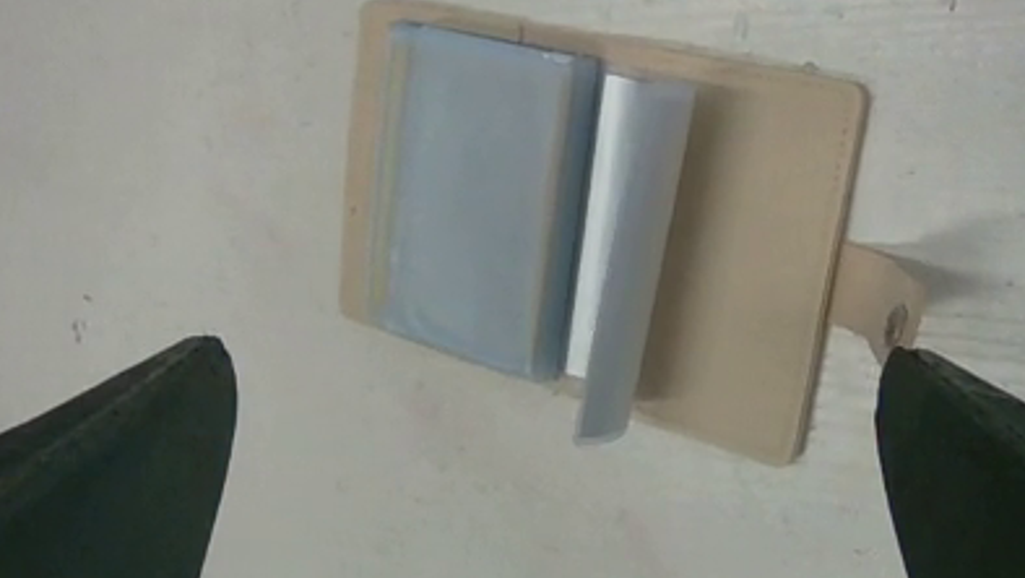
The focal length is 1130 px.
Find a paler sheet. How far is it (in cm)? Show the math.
Location: (628, 256)
Edge pixels: (603, 441), (649, 80)
Size in the image = sqrt((649 - 603)^2 + (441 - 80)^2) = 364 px
Real size: about 10.2 cm
Distance from the camera = focal length * real size / size in the image = 1130 * 10.2 / 364 = 31.7 cm
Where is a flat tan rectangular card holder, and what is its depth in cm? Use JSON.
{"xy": [766, 256], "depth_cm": 30.3}
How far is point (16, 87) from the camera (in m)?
0.445
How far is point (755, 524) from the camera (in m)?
0.315
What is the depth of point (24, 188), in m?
0.452
